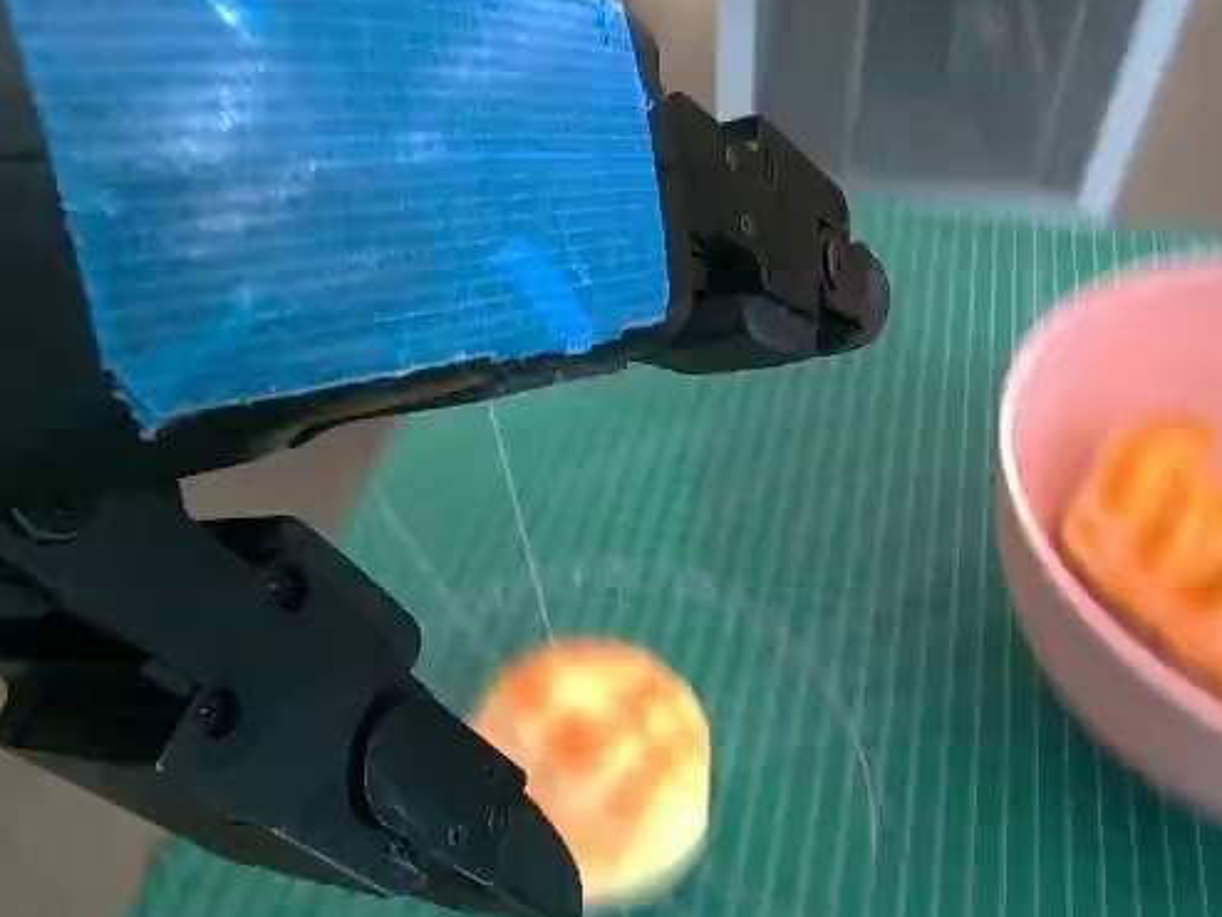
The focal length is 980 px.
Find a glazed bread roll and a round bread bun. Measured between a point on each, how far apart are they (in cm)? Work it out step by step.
Glazed bread roll: at (1193, 534), depth: about 29.2 cm
Round bread bun: at (608, 732), depth: about 27.5 cm
Offset across the image: about 18.4 cm
Depth offset = 29.2 - 27.5 = 1.7 cm
Distance = sqrt(offset across the image^2 + depth offset^2) = sqrt(18.4^2 + 1.7^2) = 18.5 cm
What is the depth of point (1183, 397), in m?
0.33
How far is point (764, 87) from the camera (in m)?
1.49
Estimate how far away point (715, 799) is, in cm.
30.5
